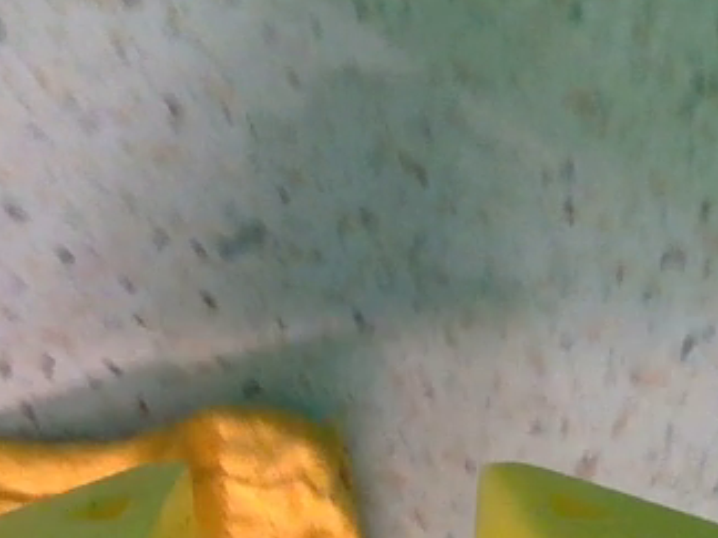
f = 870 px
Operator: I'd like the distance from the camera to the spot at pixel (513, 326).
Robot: 12.5 cm
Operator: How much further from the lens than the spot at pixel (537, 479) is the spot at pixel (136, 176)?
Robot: 3.4 cm
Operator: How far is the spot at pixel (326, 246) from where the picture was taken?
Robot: 12.3 cm
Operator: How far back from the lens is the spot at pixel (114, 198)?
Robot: 12.2 cm
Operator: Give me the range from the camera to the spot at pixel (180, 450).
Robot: 12.0 cm
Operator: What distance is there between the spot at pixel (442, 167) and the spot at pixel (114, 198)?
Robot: 4.7 cm
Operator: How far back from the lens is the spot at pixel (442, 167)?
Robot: 12.2 cm
